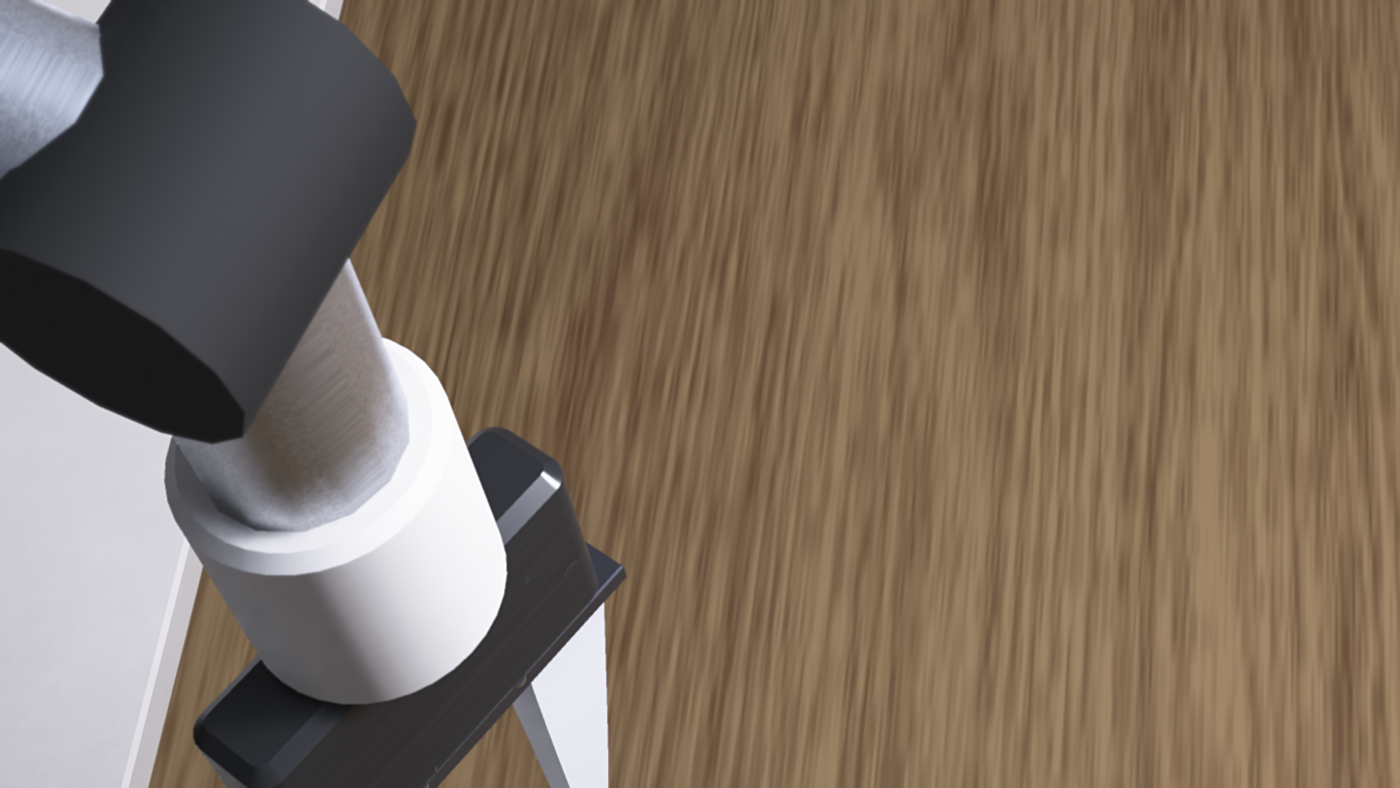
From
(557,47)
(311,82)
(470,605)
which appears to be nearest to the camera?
(311,82)

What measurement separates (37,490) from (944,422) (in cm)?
80.3

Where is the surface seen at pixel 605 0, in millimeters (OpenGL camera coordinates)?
(-72, 301, -1613)

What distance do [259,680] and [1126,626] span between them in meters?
1.041

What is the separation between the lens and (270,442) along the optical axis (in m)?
0.368

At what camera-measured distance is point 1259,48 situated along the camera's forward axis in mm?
1612

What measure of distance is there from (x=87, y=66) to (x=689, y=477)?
1.124m

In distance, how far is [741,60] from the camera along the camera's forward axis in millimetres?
1593

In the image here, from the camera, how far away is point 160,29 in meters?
0.329

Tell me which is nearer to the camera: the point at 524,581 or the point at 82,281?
the point at 82,281

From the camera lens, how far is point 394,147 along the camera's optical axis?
0.350 metres

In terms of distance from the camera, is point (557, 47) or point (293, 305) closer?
point (293, 305)

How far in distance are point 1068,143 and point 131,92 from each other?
130.5 centimetres

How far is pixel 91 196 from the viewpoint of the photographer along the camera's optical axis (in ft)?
1.037

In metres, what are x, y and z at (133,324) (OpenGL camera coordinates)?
(-0.085, 0.010, -0.317)

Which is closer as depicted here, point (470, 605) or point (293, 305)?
point (293, 305)

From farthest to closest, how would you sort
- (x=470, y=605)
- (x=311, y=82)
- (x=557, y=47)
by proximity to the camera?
(x=557, y=47)
(x=470, y=605)
(x=311, y=82)

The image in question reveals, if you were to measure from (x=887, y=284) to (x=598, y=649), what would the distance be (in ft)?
3.295

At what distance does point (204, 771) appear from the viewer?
134.6 centimetres

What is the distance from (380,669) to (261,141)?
134 mm

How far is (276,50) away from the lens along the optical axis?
331mm

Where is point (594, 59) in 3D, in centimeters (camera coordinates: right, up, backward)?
(-7.9, 25.2, -158.9)

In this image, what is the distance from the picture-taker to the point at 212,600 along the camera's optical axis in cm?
139.5
